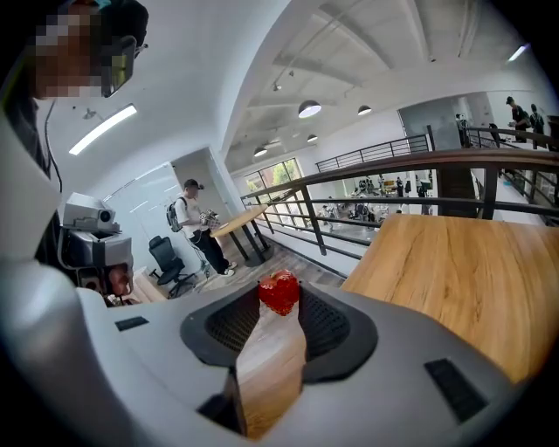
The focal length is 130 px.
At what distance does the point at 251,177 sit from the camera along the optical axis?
13.786 ft

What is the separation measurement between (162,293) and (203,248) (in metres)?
1.27

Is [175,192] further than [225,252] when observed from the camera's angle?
No

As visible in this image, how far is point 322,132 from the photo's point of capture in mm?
3778

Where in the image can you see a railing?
[394, 189]

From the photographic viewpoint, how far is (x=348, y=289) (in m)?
0.30

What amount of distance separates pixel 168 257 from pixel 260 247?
1.60 meters

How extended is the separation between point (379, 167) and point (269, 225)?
1726 millimetres

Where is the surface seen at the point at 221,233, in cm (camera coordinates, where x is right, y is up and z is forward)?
(-61.5, -10.2, 136.3)

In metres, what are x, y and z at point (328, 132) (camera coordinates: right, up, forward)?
(1.657, 3.033, 3.724)

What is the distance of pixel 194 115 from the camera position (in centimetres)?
148.2

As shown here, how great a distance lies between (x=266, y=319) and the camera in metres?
0.96

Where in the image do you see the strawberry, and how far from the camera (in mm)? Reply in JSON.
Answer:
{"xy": [278, 290], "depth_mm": 94}

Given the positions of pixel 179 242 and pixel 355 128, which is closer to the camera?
pixel 179 242

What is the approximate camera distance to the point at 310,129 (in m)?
3.74

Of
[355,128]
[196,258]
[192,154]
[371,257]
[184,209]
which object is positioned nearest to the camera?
[371,257]

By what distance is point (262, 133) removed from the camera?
336.5 centimetres

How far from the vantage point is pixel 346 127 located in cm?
325.6

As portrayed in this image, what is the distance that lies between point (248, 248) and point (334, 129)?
14.267 ft
